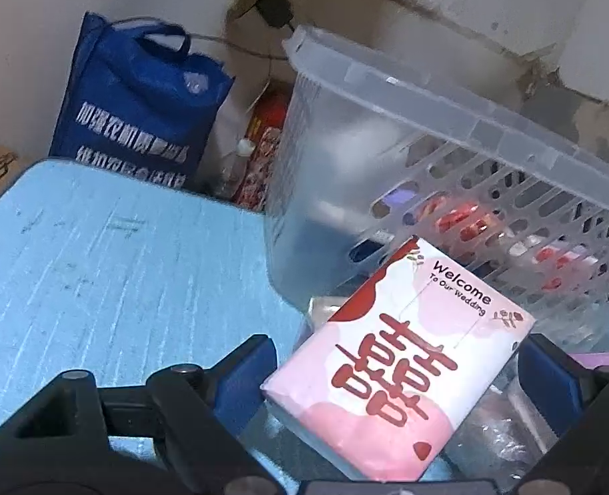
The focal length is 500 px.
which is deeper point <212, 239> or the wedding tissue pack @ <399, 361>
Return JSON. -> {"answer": "point <212, 239>"}
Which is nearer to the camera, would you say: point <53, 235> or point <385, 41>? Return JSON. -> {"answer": "point <53, 235>"}
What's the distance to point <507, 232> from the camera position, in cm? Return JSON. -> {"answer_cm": 24.0}
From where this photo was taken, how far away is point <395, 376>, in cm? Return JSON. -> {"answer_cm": 13.3}
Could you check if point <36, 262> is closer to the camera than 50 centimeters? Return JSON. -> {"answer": true}
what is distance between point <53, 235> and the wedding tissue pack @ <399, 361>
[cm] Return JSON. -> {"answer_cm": 19.5}
